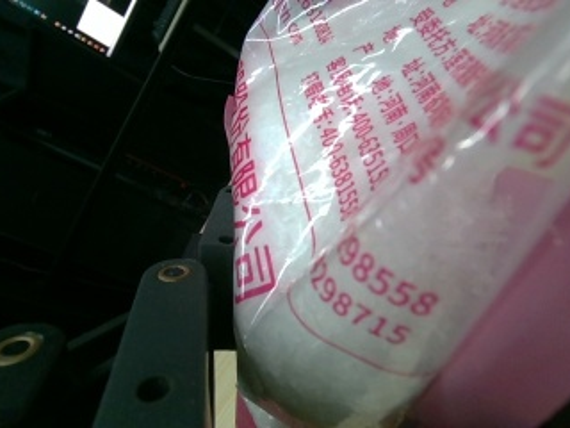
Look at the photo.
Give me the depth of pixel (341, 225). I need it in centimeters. 6 cm
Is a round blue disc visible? no
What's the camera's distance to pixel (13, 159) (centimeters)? 150 cm
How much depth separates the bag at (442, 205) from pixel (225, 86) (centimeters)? 178 cm
